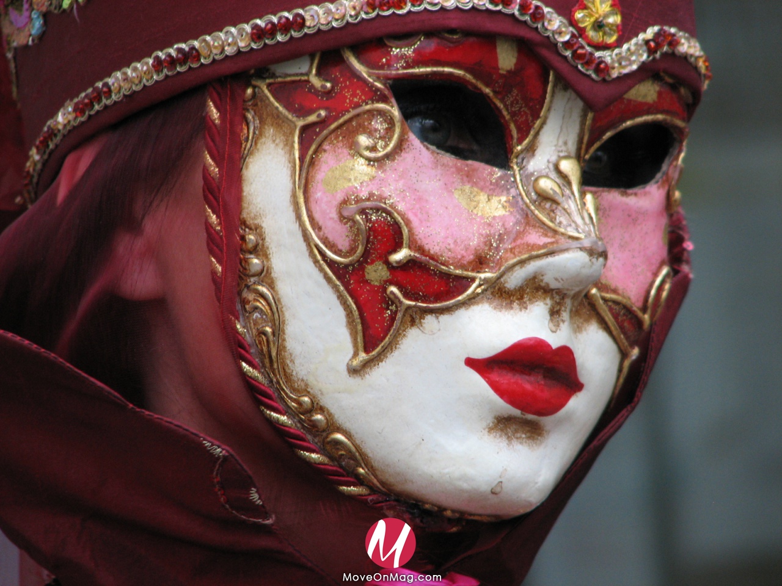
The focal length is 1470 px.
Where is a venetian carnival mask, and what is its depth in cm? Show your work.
Position in the image: (450, 259)
Endpoints: (446, 513), (454, 32)
Size in the image = sqrt((454 - 446)^2 + (513 - 32)^2) = 481 px
Real size ≈ 19.5 cm
Distance from the camera = focal length * real size / size in the image = 1470 * 19.5 / 481 = 59.6 cm
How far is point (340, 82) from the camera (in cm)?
59.7
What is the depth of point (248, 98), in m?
0.605
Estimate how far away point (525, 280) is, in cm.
59.2
